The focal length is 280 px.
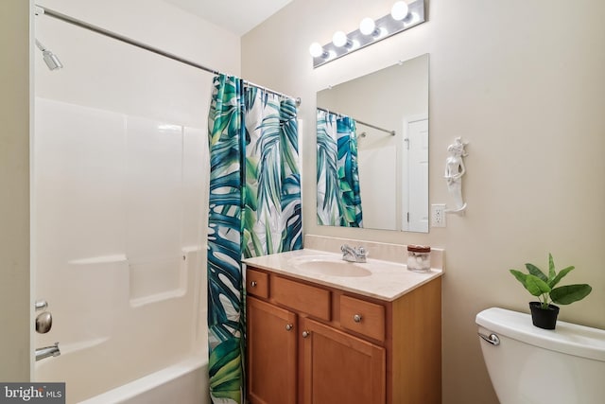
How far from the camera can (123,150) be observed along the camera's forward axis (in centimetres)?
193

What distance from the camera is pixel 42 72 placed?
1638mm

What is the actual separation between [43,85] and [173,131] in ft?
2.45

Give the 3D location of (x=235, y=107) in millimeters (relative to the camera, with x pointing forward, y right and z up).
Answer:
(1693, -396, 562)

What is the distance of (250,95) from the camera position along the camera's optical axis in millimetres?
1812

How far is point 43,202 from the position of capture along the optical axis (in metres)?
1.63

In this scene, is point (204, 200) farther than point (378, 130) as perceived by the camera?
Yes

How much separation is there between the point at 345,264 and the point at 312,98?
3.90 ft

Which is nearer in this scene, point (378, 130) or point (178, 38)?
point (378, 130)

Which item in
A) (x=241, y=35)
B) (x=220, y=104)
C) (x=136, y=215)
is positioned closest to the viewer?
(x=220, y=104)

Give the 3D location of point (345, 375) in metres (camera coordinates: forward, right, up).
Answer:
(1.21, 0.18, -0.73)

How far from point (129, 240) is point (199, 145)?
0.88 meters

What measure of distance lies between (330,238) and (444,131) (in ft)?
3.10

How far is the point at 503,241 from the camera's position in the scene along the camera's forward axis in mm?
1258

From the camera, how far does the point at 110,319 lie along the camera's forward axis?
1.85 metres

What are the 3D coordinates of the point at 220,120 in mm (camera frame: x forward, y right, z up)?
(1669, -479, 476)

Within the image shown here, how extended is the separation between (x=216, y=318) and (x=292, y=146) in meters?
1.19

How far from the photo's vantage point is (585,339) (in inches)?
37.4

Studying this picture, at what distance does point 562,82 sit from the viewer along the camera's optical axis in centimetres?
112

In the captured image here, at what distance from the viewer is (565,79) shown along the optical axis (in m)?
1.11

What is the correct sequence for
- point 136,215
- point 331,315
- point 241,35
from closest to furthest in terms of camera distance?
point 331,315
point 136,215
point 241,35

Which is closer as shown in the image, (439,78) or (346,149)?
(439,78)

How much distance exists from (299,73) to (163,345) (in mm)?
2237
